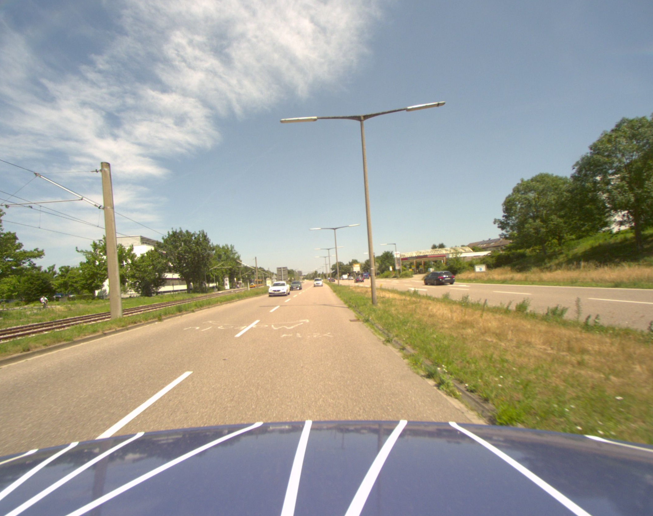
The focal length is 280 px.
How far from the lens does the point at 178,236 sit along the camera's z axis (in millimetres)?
54138

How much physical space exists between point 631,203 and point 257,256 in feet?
185

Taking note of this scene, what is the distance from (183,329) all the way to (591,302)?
15.7 meters

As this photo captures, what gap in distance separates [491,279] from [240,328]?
25885 mm

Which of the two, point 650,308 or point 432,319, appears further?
point 650,308

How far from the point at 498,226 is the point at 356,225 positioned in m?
17.6

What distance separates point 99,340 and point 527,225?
125 feet

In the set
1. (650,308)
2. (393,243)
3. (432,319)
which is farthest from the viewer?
(393,243)

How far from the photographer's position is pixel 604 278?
673 inches

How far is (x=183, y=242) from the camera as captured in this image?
5426cm

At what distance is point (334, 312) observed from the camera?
13374 millimetres

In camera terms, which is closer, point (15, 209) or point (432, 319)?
point (432, 319)

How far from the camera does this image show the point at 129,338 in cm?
810

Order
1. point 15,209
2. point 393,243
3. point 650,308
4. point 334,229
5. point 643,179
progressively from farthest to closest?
point 393,243
point 334,229
point 643,179
point 15,209
point 650,308

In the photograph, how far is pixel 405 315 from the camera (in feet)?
33.7

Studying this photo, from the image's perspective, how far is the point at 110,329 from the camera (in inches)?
336

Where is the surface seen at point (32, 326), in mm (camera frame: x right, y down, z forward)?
(-17572, 4039, 15289)

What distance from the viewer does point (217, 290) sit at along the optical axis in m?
60.7

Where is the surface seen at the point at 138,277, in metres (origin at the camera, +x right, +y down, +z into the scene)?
(-34.39, 3.54, 48.72)

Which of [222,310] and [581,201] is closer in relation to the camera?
[222,310]

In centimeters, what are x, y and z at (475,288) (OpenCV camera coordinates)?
(1132, 243, 2220)

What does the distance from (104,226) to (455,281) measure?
2676cm

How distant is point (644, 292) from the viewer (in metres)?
13.0
